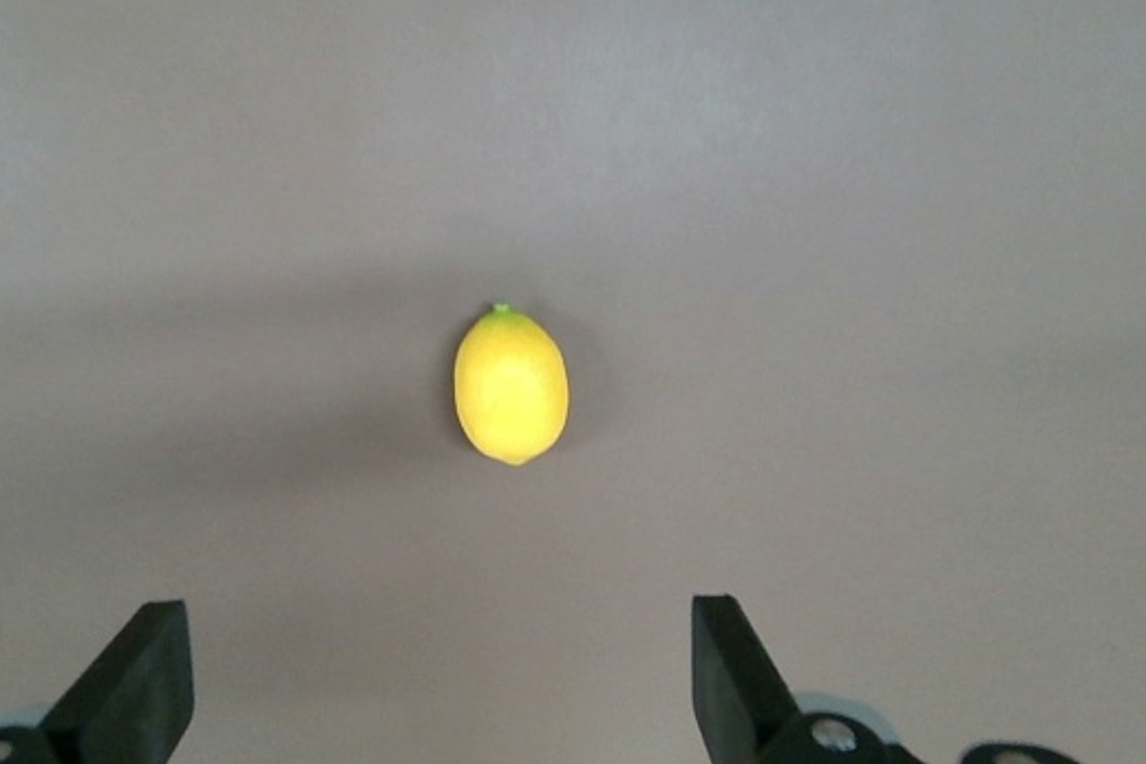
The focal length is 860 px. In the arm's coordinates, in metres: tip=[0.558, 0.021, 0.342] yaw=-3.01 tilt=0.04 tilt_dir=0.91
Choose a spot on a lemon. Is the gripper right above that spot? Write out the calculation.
Lemon: at (511, 378)
Where the gripper would land: (489, 329)
Gap right in the picture: about 0.012 m
Gap up in the picture: about -0.025 m
Picture right, in the arm's axes = (cos(yaw), sin(yaw)) = (cos(-3.01), sin(-3.01)) = (-0.991, -0.131)
Picture up, in the arm's axes = (-sin(yaw), cos(yaw)) = (0.131, -0.991)
Move = gap right * picture right + gap up * picture up = 0.012 * (-0.991, -0.131) + (-0.025) * (0.131, -0.991) = (-0.015, 0.023) m
New position = tip + move = (0.558, 0.021) + (-0.015, 0.023) = (0.543, 0.044) m
Distance to move = sqrt((-0.015)^2 + 0.023^2) = 0.027 m
Lined up (within 0.02 m)? 0.027 >= 0.02, so no
